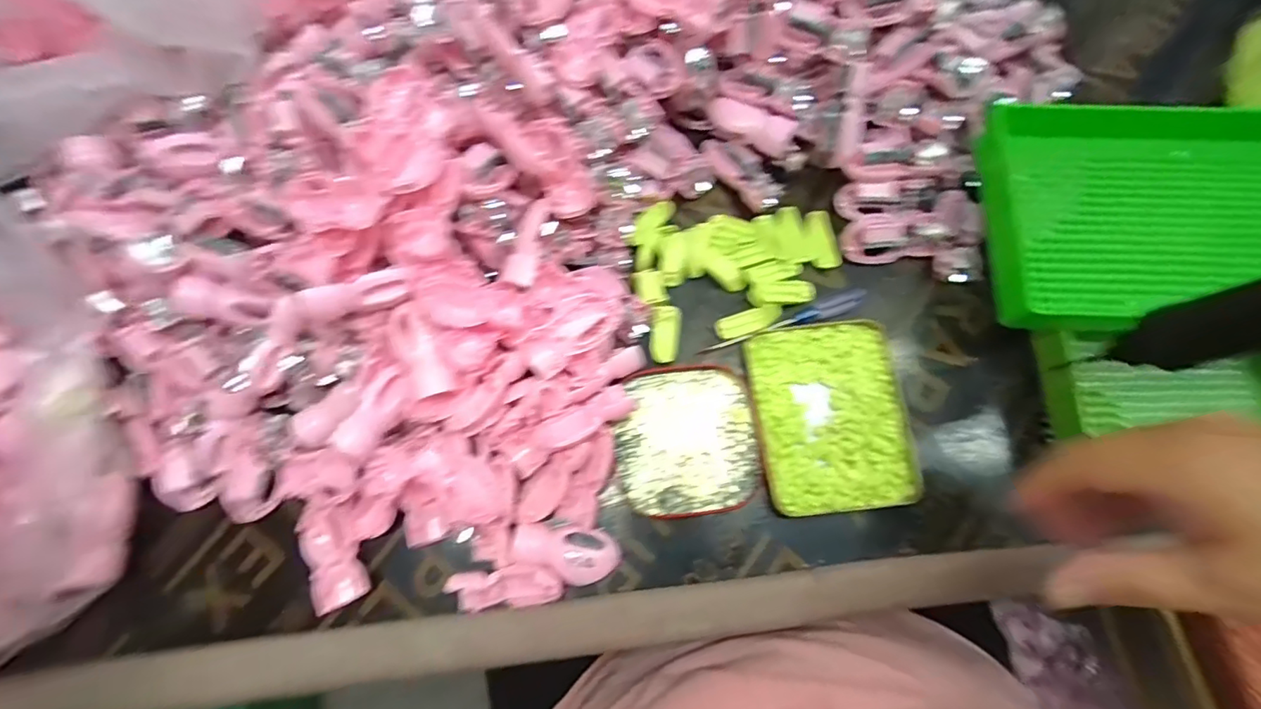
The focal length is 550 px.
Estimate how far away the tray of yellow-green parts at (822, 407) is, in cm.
38.0
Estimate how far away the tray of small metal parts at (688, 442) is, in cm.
38.5
